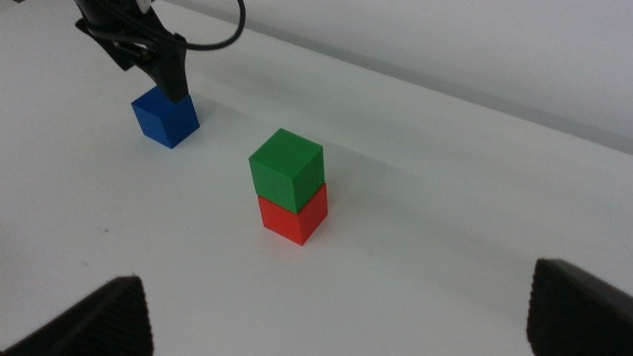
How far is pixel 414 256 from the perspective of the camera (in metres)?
0.50

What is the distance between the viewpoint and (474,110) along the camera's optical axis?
25.79 inches

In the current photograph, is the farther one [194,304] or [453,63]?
[453,63]

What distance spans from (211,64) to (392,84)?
0.26 meters

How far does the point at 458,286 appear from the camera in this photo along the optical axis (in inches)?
18.65

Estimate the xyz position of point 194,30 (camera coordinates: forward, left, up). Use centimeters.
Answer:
(77.0, 18.7, 22.7)

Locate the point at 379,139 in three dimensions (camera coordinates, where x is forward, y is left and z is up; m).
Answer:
(0.616, -0.078, 0.048)

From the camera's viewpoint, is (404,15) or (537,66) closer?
(537,66)

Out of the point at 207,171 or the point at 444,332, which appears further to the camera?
the point at 207,171

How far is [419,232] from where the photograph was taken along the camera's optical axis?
1.700 ft

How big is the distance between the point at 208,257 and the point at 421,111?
334 millimetres

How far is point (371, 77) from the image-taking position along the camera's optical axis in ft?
2.31

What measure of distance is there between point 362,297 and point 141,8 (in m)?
0.34

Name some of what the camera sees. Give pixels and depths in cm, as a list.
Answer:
- blue cube (164, 117): 58.5 cm
- green cube (286, 168): 44.2 cm
- red cube (293, 217): 47.7 cm

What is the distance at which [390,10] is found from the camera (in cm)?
70.8

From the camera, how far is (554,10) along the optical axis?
23.52 inches

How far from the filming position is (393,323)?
44.8 cm

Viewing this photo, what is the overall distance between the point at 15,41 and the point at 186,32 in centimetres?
27.3
